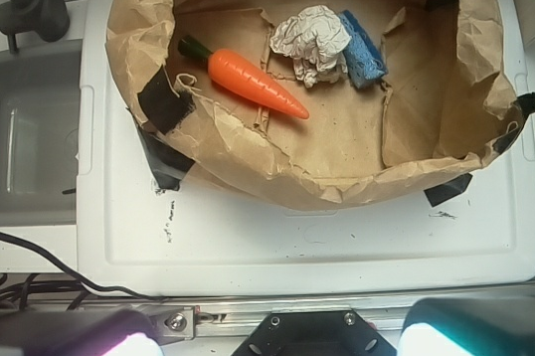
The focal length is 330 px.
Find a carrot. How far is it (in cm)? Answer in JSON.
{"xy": [257, 83], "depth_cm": 26.2}
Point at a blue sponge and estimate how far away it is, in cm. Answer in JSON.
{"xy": [366, 50], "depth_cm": 26.0}
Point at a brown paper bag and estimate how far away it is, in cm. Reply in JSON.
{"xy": [266, 165], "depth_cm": 16.3}
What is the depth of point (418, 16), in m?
0.280
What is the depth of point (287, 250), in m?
0.278
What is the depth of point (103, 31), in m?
0.300
